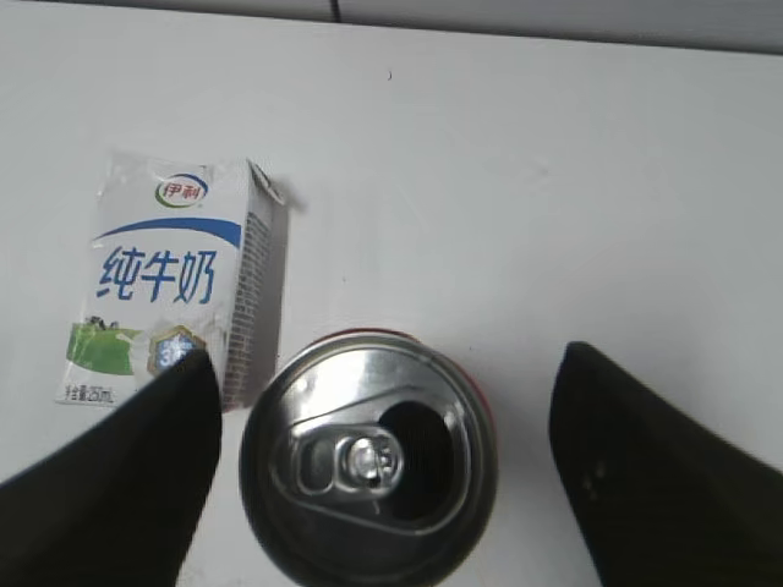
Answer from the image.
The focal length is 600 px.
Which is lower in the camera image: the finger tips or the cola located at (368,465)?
The cola located at (368,465).
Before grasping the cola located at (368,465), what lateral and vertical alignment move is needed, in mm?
Left by 4 mm, then down by 13 mm.
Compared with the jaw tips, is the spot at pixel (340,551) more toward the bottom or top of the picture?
Bottom.
